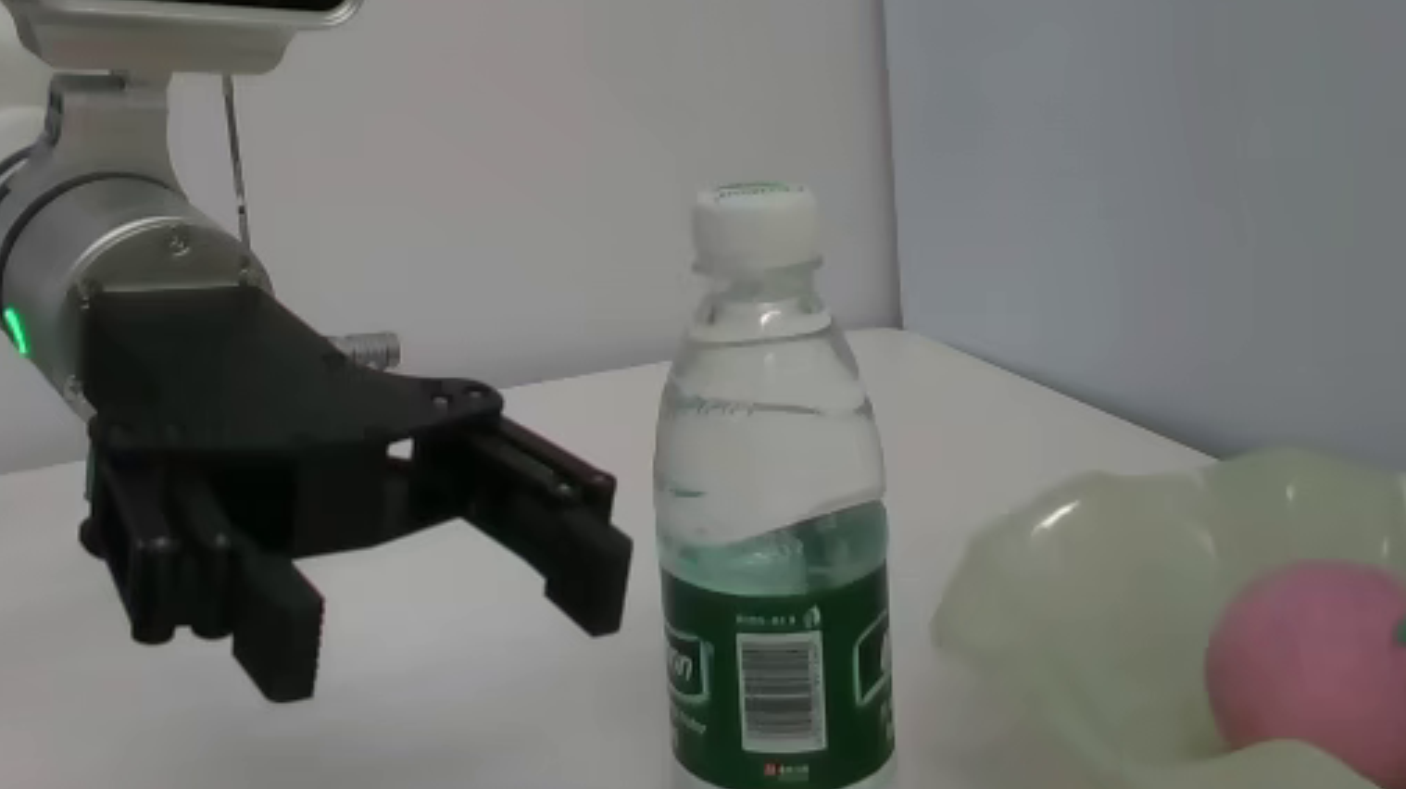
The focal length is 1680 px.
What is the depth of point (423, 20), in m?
0.871
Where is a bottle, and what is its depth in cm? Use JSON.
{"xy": [779, 568], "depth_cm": 41.7}
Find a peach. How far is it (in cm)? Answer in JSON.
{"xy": [1337, 676], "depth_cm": 43.5}
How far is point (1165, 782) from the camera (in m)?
0.384
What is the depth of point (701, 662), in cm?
42.8
